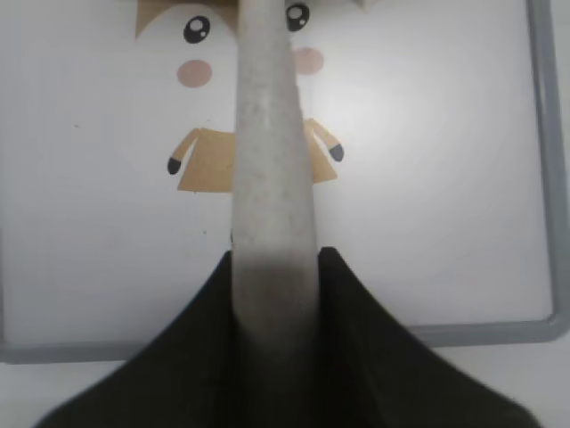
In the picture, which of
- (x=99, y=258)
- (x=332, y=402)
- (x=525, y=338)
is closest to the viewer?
(x=332, y=402)

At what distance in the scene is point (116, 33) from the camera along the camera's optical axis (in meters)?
0.176

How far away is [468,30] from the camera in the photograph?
0.158 m

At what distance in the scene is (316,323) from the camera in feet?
0.297

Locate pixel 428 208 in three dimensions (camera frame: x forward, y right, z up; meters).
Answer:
(0.158, 0.051, -0.004)

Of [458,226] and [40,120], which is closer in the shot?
[458,226]

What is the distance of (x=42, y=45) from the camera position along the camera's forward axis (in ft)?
0.594

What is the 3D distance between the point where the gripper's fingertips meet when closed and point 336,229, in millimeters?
48

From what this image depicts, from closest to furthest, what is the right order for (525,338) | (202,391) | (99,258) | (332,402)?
1. (202,391)
2. (332,402)
3. (525,338)
4. (99,258)

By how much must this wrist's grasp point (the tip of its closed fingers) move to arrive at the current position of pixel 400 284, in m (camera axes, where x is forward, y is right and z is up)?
(0.038, 0.042, -0.006)

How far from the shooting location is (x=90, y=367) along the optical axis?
0.180m

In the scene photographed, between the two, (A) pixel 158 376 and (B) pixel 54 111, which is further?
(B) pixel 54 111

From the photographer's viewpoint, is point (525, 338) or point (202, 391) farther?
point (525, 338)

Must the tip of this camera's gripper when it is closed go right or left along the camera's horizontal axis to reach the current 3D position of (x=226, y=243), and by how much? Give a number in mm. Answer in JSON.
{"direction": "left", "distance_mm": 22}

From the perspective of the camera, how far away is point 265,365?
8.5 cm

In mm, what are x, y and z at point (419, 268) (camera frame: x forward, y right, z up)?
(158, 48, -26)

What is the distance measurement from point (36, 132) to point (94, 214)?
0.042m

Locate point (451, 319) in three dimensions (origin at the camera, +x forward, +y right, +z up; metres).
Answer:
(0.156, 0.058, -0.043)

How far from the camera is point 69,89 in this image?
0.178 metres

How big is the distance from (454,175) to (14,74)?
7.08 inches

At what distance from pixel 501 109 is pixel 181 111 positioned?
11.8 cm

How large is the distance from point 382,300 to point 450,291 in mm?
24

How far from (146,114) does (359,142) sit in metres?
0.084

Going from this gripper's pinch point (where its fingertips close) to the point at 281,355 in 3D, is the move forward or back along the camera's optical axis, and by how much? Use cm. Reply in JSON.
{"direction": "back", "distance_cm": 3.6}

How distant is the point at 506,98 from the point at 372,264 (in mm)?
75

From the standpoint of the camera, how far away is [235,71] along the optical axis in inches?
6.65

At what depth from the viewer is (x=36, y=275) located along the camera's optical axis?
178 millimetres
